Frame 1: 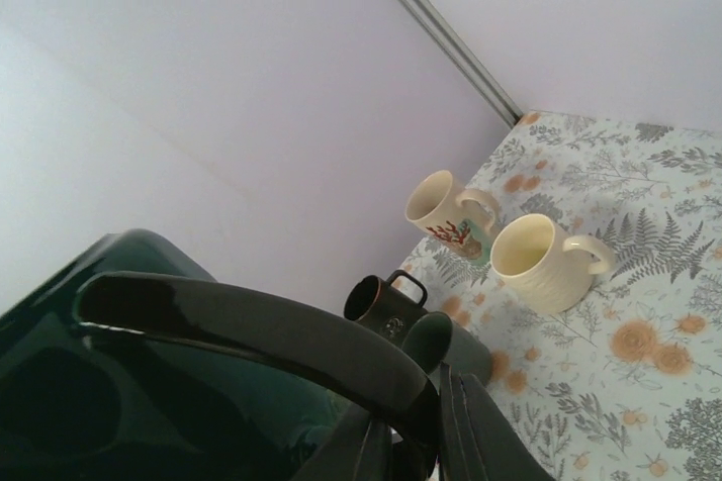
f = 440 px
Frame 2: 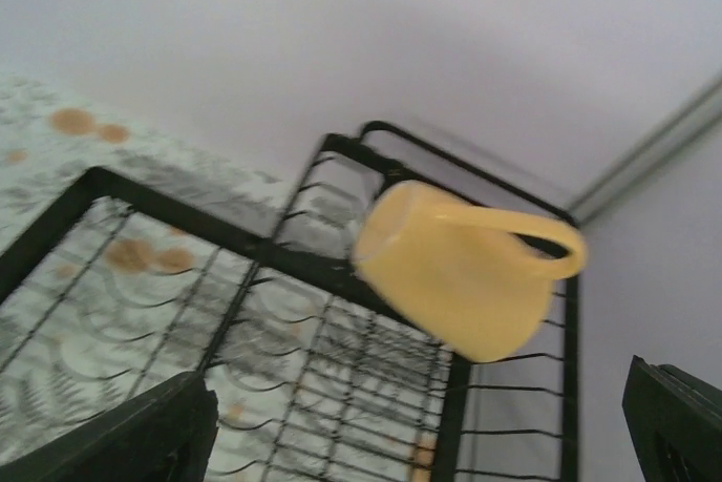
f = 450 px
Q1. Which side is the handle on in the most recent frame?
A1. Right

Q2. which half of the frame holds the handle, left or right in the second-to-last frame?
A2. Right

